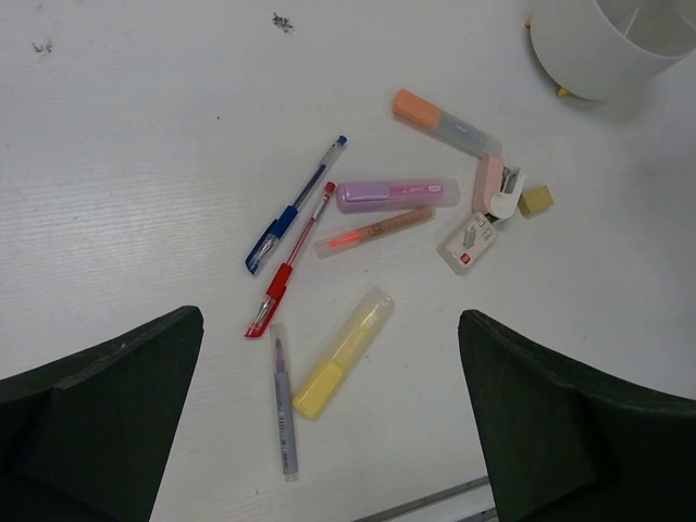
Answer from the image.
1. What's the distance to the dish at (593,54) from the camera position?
398 mm
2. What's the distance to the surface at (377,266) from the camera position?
372 mm
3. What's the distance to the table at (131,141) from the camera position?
338 mm
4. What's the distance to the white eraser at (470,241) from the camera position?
384 mm
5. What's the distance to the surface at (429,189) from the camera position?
386 mm
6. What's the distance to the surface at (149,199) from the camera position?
334 mm
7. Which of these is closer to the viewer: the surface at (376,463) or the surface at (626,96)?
The surface at (376,463)
